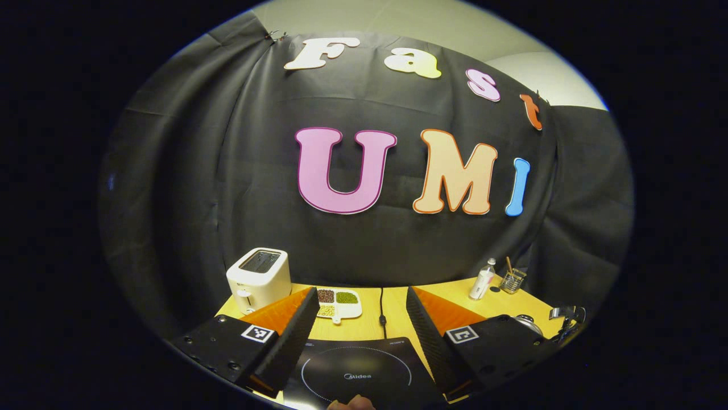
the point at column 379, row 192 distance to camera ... 54.0 cm
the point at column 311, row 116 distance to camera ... 48.6 cm
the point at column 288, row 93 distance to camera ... 46.5 cm
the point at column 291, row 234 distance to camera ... 54.4 cm
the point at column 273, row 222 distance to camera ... 53.1 cm
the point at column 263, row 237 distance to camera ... 53.6 cm
